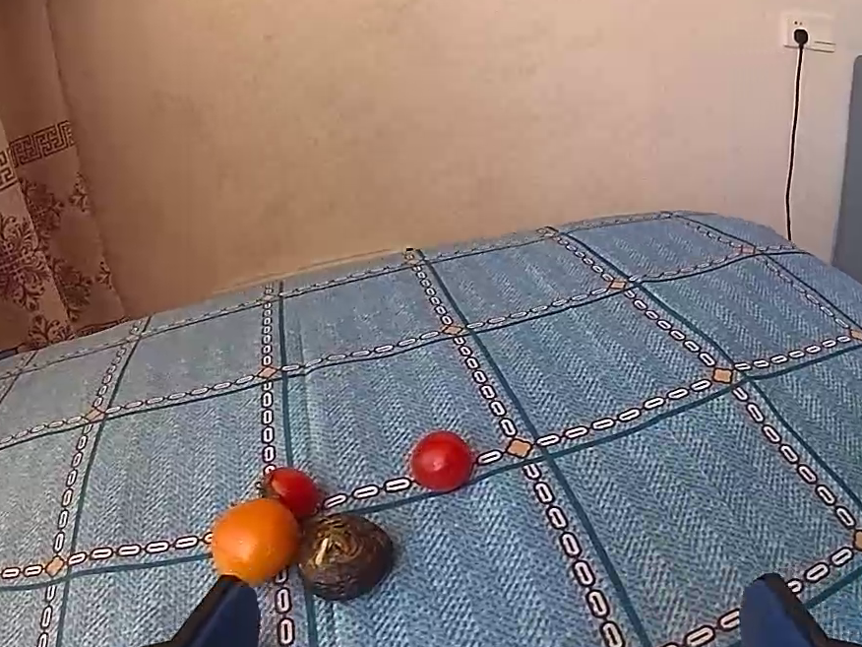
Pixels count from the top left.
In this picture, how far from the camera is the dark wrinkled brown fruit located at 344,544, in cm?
23.7 centimeters
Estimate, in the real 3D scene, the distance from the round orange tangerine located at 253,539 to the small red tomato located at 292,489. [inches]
1.4 inches
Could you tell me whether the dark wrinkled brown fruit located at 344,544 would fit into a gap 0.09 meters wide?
yes
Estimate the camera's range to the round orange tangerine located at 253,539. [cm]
23.6 centimeters
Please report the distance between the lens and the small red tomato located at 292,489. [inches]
10.5 inches
